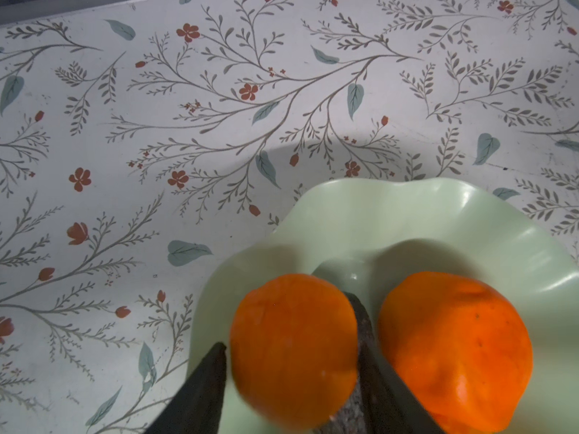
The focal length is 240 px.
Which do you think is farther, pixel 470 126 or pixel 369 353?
pixel 470 126

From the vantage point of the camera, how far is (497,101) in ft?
0.699

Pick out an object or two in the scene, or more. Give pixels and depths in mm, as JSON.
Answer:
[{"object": "small tangerine", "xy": [293, 353], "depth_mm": 85}]

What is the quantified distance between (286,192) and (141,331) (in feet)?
0.456

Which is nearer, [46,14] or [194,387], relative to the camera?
[194,387]

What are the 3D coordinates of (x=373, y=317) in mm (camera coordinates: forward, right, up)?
(169, 58, -65)

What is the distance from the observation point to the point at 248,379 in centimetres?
8.9

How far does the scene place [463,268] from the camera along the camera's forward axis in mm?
151

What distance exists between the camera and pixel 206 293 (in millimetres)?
123

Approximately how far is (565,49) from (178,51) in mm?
355

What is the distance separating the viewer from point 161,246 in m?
0.183

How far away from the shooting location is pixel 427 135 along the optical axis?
20.5cm

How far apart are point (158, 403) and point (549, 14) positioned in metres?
0.457

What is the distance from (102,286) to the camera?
17.6 centimetres

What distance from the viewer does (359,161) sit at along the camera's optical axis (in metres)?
0.199

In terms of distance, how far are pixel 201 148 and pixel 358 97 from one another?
13.9cm

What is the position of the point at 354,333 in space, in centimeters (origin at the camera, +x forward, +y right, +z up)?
(9.3, 2.5, -4.1)

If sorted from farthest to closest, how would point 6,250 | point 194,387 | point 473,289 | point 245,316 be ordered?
point 6,250, point 473,289, point 245,316, point 194,387
